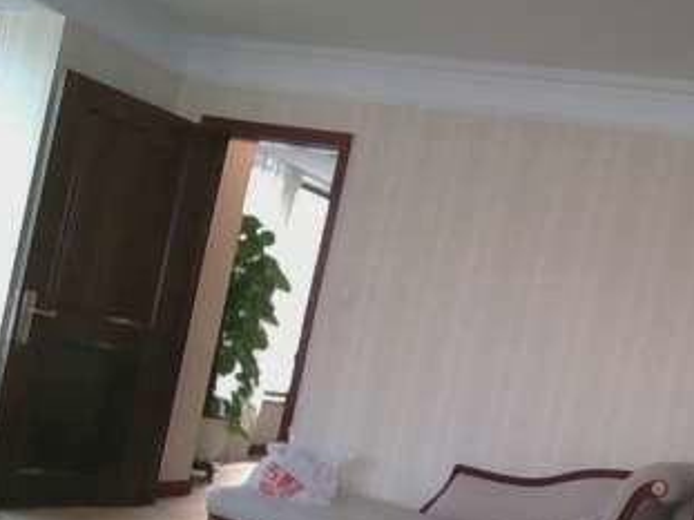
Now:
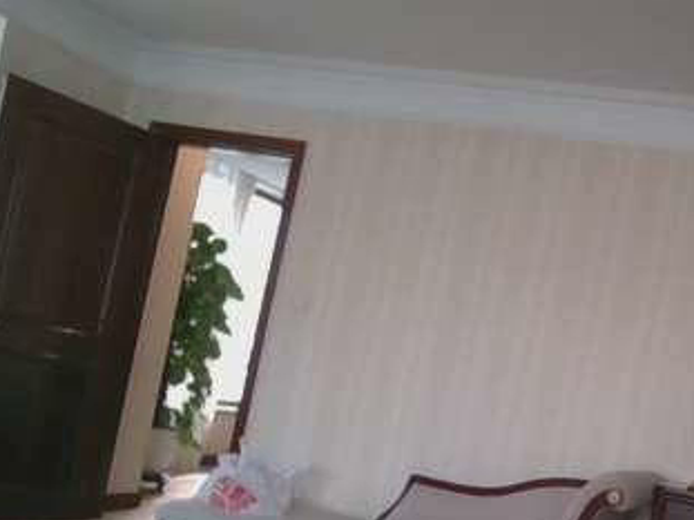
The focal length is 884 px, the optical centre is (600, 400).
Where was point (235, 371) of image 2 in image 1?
[282, 362]
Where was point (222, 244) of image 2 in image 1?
[270, 236]
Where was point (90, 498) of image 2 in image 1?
[143, 485]
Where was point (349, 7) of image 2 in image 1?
[396, 0]
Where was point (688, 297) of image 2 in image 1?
out of view
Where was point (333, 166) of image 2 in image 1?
[380, 159]
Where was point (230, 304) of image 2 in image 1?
[278, 296]
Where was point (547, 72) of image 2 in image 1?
[593, 63]
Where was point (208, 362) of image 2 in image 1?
[256, 353]
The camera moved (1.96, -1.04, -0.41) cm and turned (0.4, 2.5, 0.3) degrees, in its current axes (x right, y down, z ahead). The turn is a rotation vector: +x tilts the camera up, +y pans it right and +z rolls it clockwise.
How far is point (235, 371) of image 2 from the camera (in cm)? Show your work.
Match in image 1: (282, 362)
Lens distortion: small
Corrected for the turn = (282, 362) rotated by (-0.4, -2.5, -0.3) degrees = (238, 369)
Disparity in x = 238 - 235 = 3 px, too small to triangulate
Estimated depth ~ 524.0 cm
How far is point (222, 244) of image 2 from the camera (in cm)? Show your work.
Match in image 1: (270, 236)
Lens distortion: small
Corrected for the turn = (270, 236) rotated by (-0.4, -2.5, -0.3) degrees = (225, 241)
Disparity in x = 225 - 222 = 3 px, too small to triangulate
Estimated depth ~ 503.5 cm
